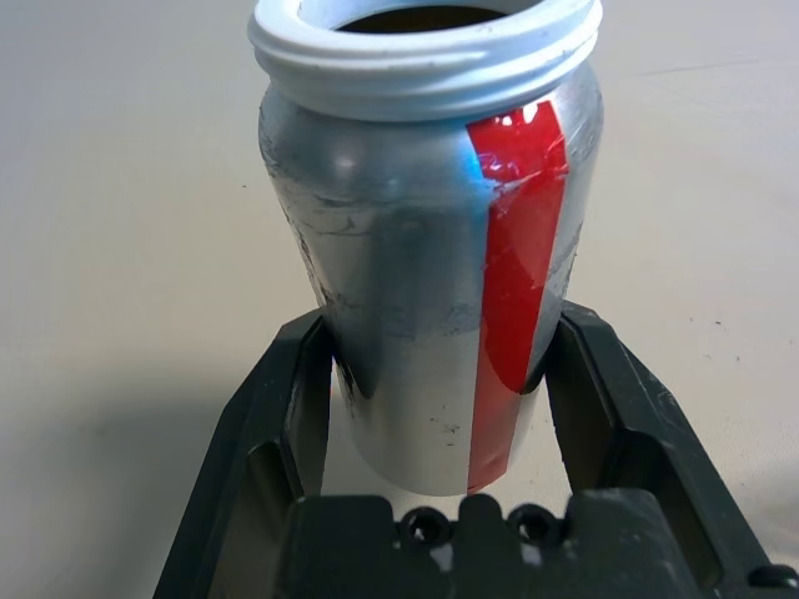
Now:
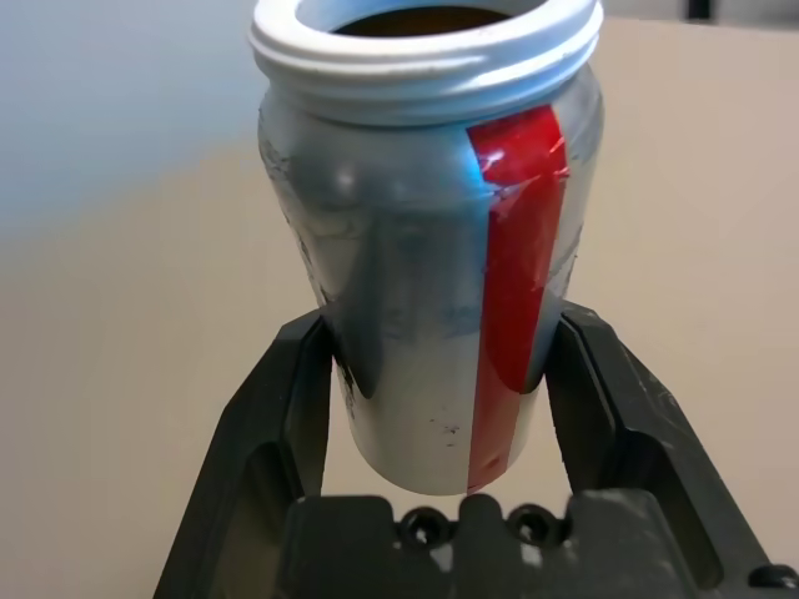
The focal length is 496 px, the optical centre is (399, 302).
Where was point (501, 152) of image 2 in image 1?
moved
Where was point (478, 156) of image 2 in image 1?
moved
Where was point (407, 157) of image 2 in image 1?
moved
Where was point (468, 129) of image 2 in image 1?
moved
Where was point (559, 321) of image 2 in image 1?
on the gripper
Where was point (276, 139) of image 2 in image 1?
on the gripper
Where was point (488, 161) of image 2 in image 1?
moved
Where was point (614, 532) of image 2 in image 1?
on the gripper
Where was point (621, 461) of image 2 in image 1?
on the gripper
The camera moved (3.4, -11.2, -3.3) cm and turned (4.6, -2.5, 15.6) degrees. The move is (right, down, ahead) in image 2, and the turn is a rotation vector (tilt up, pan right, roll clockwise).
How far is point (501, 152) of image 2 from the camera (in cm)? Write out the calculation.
Same point in image 1: it moved, so can't triangulate
Estimated depth ≈ 6.2 cm
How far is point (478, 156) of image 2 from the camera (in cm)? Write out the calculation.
Same point in image 1: it moved, so can't triangulate
Estimated depth ≈ 6.2 cm
